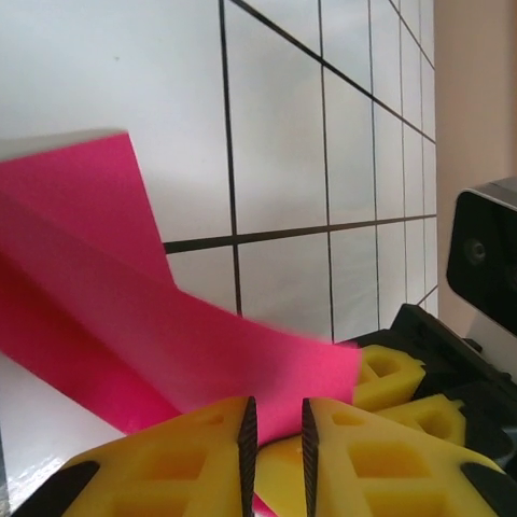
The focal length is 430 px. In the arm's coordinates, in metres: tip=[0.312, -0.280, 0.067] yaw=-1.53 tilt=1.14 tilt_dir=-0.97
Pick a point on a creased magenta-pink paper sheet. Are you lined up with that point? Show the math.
Creased magenta-pink paper sheet: pixel (50, 264)
Spot straight below the gripper: (112, 386)
Offset right in the image ≈ -0.019 m
Offset up in the image ≈ 0.034 m
Image right, in the arm's axes = (cos(yaw), sin(yaw)) = (cos(-1.53), sin(-1.53)) = (0.041, -0.999)
Image up, in the arm's axes = (-sin(yaw), cos(yaw)) = (0.999, 0.041)
Move = offset right * image right + offset up * image up = -0.019 * (0.041, -0.999) + 0.034 * (0.999, 0.041) = (0.033, 0.020) m
Goal = tip + move = (0.312, -0.280) + (0.033, 0.020) = (0.345, -0.260) m
Length of the move = sqrt(0.033^2 + 0.020^2) = 0.039 m
Lined up (within 0.02 m)? 0.039 >= 0.02, so no
